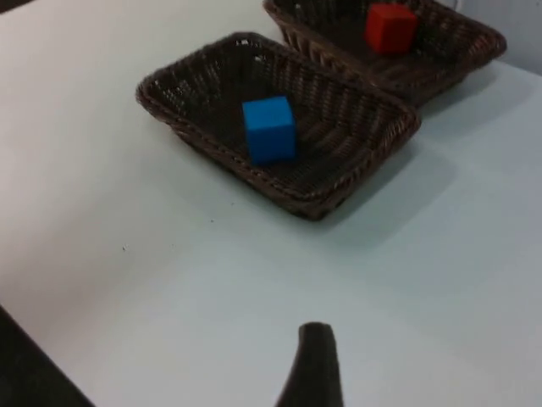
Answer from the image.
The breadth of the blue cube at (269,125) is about 0.053 m.
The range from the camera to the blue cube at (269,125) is 0.542 m.
